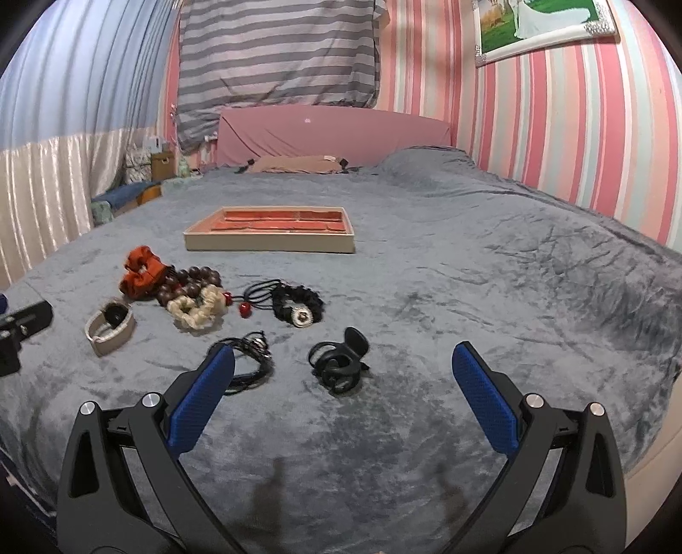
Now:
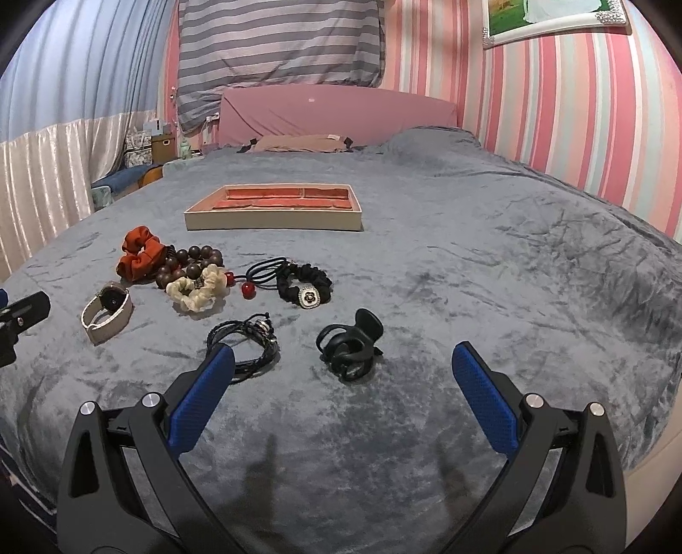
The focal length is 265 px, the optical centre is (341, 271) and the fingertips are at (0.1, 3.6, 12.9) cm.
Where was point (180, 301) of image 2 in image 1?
[180, 318]
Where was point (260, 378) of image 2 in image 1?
[256, 390]
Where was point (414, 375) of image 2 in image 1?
[400, 388]
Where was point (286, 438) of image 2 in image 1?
[279, 444]
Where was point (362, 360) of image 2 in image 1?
[350, 374]
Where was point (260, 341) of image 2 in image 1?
[256, 356]
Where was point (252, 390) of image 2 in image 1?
[248, 401]
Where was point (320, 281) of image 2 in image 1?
[313, 302]
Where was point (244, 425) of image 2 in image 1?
[241, 431]
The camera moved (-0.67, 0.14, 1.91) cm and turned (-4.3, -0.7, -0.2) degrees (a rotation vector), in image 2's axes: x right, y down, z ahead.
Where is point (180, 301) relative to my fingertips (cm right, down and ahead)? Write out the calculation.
Same point in image 1: (180, 318)
Lens distortion: too large to triangulate
Depth ≈ 23.6 cm
Right of the camera ≈ -16.7 cm
Down from the camera ≈ 3.1 cm
Offset = (right, down, depth) - fingertips = (-16.7, 3.1, 23.6) - (0.1, 3.6, 12.9) = (-16.8, -0.5, 10.7) cm
Between the fingers? no
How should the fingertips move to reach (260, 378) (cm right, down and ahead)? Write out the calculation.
Same point in image 1: (256, 390)
Lens distortion: too large to triangulate
Depth ≈ 18.7 cm
Right of the camera ≈ -6.3 cm
Down from the camera ≈ 8.4 cm
Offset = (right, down, depth) - fingertips = (-6.3, 8.4, 18.7) - (0.1, 3.6, 12.9) = (-6.4, 4.8, 5.8) cm
Between the fingers? no
